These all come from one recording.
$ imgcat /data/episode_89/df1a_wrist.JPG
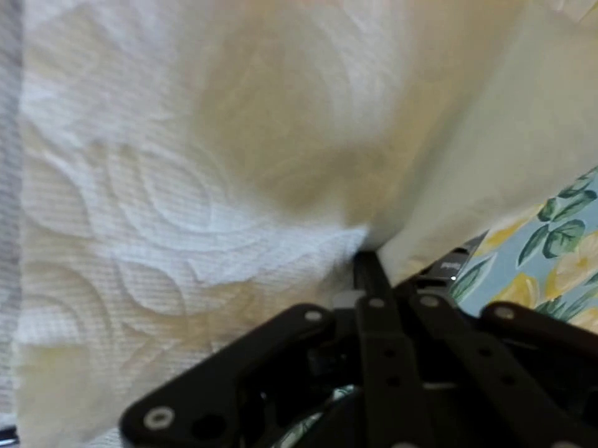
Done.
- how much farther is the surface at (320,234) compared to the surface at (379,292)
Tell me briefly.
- About 2.9 centimeters.
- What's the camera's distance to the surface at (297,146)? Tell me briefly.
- That's 14.2 centimeters.
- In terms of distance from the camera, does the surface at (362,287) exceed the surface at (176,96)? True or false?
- true
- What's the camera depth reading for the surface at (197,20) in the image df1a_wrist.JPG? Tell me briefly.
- I'd say 11.1 centimeters.
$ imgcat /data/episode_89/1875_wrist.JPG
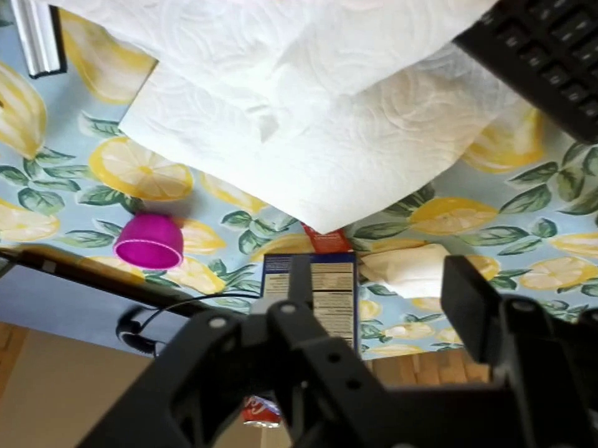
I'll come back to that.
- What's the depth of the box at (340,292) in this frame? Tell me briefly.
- About 41.2 centimeters.
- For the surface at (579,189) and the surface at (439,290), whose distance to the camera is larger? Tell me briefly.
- The surface at (439,290) is deeper.
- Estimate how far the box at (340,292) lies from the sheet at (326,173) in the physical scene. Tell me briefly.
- Somewhere around 13.7 centimeters.
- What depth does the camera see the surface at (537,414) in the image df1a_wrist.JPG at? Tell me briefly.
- I'd say 7.7 centimeters.
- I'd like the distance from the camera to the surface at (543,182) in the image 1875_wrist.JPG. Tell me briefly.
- The camera is 33.7 centimeters from the surface at (543,182) in the image 1875_wrist.JPG.
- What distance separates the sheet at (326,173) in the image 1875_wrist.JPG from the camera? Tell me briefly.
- I'd say 31.7 centimeters.
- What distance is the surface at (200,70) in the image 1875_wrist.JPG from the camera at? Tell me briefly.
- The camera is 25.0 centimeters from the surface at (200,70) in the image 1875_wrist.JPG.
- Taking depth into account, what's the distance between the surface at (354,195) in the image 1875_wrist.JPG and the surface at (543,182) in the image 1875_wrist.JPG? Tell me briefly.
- Best guess: 14.0 centimeters.
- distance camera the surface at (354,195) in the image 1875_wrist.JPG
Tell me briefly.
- 33.0 centimeters or so.
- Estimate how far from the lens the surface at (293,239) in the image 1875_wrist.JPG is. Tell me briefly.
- It's roughly 43.0 centimeters from the lens.
